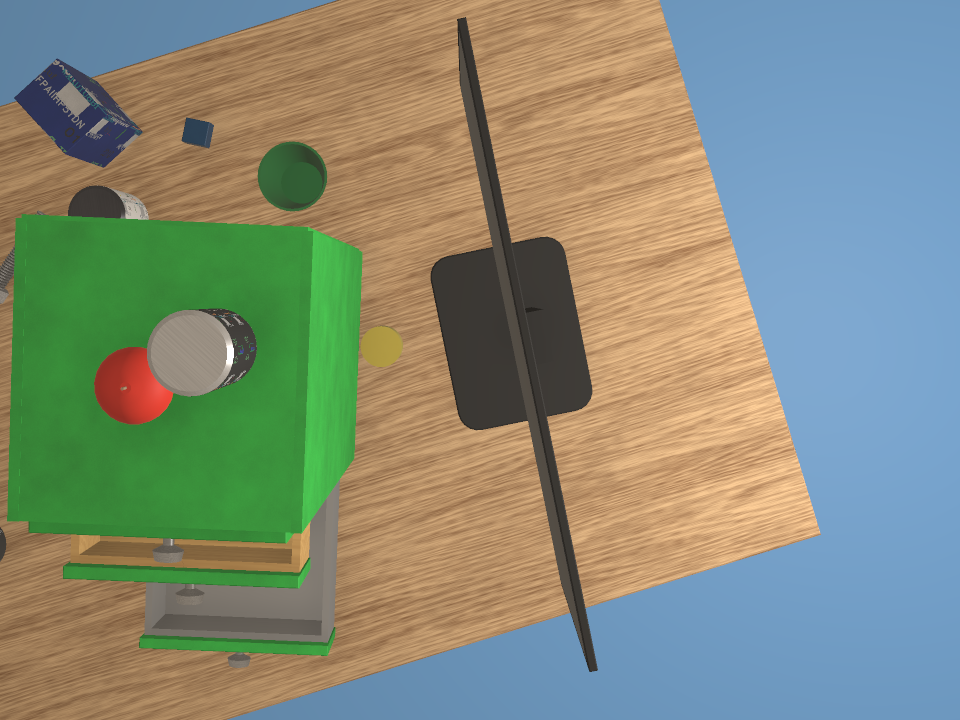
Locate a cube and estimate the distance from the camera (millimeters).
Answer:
(197, 132), 1641 millimeters

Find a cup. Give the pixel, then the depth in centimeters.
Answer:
(292, 176), 167.0 centimeters

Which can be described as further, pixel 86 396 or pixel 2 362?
pixel 2 362

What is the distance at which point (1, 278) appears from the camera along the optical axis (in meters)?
1.655

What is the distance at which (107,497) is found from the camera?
1.153m

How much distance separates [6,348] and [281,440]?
68.0 cm

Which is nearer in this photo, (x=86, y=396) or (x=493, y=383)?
(x=86, y=396)

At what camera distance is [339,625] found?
1.701m

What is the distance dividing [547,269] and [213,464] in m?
0.637

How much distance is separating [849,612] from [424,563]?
45.12 inches

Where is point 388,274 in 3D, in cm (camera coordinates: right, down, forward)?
(-11.4, -10.6, 168.1)

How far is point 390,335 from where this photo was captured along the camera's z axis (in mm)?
1646

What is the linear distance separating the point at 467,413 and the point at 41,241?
26.18 inches

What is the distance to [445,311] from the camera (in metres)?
1.673

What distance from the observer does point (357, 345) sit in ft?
5.451

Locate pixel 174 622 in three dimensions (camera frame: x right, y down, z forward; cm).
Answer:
(-37.1, 31.9, 164.5)

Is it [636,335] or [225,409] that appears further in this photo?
[636,335]

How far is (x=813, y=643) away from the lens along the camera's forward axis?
8.302ft

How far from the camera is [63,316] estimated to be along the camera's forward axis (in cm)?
114.6
